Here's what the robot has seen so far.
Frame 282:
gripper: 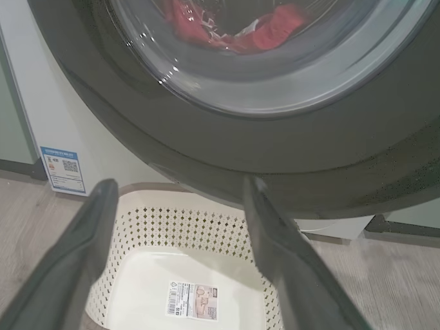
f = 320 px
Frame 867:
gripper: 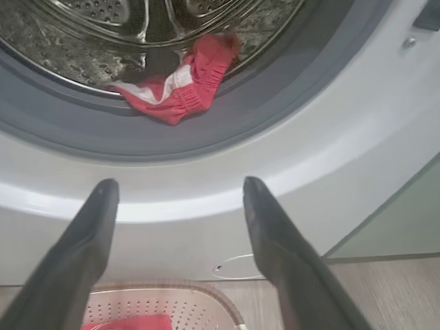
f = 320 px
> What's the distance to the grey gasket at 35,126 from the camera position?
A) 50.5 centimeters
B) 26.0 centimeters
B)
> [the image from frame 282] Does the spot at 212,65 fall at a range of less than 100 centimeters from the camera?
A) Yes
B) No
A)
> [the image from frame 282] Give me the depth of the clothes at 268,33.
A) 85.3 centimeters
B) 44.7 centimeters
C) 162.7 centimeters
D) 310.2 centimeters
B)
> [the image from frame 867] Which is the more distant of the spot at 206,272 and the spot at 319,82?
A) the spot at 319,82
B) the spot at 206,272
B)
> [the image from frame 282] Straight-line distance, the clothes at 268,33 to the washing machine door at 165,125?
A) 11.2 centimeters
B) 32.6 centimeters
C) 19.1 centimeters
C)
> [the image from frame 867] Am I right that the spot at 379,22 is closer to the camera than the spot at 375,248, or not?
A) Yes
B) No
A)
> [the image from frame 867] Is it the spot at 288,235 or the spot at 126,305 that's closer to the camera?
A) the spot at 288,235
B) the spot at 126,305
A)
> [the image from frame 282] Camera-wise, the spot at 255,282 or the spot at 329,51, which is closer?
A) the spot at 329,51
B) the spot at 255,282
A)
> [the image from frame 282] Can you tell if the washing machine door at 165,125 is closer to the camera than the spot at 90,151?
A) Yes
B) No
A)
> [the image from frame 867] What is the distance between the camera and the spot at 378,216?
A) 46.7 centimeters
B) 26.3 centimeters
A)
